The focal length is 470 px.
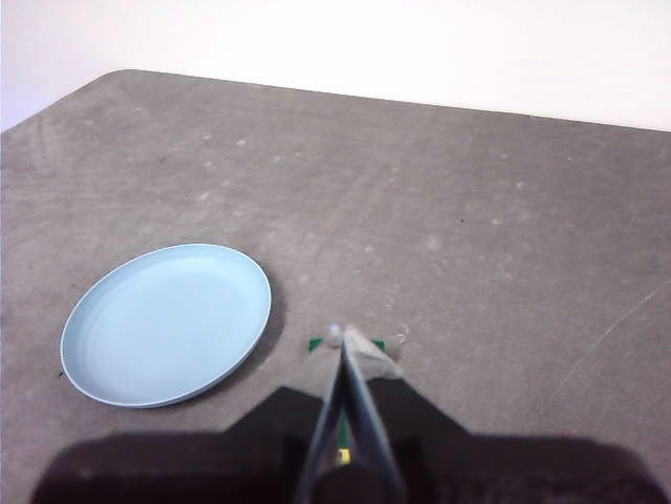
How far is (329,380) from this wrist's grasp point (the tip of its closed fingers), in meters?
0.034

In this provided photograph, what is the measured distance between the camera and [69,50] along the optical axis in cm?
100.7

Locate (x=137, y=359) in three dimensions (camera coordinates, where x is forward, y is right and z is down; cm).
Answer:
(45.0, -19.5, 10.3)

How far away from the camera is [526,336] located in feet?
1.469

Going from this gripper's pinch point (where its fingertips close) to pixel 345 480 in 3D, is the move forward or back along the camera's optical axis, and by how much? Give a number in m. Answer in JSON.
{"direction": "back", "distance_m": 0.041}

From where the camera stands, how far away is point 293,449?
0.065 m

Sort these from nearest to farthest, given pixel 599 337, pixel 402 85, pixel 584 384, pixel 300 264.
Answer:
pixel 584 384, pixel 599 337, pixel 300 264, pixel 402 85

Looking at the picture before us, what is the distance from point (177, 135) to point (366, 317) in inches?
19.12

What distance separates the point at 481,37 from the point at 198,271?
1.729 feet

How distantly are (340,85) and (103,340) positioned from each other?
584mm

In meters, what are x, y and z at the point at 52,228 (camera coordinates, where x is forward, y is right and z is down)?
(0.613, -0.375, -0.029)

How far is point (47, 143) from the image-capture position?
30.66 inches

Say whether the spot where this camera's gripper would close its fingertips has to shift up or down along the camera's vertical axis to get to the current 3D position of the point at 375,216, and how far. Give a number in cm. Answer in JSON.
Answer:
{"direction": "up", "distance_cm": 6.8}

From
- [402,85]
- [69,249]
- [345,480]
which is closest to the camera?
[345,480]

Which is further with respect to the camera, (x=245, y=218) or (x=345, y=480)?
(x=245, y=218)

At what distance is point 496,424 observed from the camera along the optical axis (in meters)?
0.388

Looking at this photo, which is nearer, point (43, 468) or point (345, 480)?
point (345, 480)

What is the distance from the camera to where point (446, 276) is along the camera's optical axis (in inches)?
20.03

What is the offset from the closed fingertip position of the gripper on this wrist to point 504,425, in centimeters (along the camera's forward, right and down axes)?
(25.3, 13.1, 11.7)

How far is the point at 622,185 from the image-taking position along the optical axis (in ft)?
1.982

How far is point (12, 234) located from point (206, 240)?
10.18 inches

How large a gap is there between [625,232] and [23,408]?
639 mm

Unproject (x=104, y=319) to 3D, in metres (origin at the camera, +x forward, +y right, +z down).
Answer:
(0.484, -0.244, 0.070)

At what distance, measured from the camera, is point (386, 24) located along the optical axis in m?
0.742

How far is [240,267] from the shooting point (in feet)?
1.695

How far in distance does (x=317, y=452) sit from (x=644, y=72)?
75.8 cm

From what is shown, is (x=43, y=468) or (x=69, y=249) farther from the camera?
(x=69, y=249)
